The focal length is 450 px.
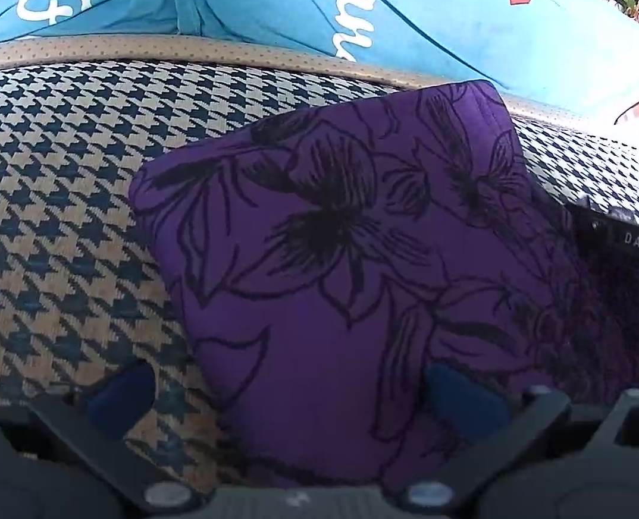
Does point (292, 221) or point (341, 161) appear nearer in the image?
point (292, 221)

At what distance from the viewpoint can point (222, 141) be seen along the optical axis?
194 millimetres

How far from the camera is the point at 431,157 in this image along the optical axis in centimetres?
23.2

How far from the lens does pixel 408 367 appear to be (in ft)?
0.497

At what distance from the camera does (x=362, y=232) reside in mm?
179

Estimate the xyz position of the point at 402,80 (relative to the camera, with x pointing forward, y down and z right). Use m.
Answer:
(0.391, -0.169, 0.080)

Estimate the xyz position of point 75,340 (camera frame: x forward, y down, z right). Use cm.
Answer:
(17.2, 3.6, -10.7)

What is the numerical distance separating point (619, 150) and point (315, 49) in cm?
40.7

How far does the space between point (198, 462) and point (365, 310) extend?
8.6 centimetres

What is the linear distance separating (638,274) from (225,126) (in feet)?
1.010

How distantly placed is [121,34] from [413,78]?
0.908ft

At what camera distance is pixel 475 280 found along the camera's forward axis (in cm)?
19.4

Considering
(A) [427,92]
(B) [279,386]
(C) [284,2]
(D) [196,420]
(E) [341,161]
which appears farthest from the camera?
(C) [284,2]

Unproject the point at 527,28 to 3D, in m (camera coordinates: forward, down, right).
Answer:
(0.409, -0.257, 0.236)

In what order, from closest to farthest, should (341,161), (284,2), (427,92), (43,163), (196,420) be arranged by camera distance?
(196,420), (341,161), (43,163), (427,92), (284,2)

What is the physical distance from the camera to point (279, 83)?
339 millimetres

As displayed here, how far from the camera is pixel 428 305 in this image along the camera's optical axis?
17.3cm

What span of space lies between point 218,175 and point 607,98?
0.553 meters

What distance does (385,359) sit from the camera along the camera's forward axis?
0.149 metres

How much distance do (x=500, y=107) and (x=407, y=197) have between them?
129 millimetres

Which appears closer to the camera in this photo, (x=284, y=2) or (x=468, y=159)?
(x=468, y=159)

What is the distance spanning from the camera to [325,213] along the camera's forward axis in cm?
17.6

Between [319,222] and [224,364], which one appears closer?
[224,364]
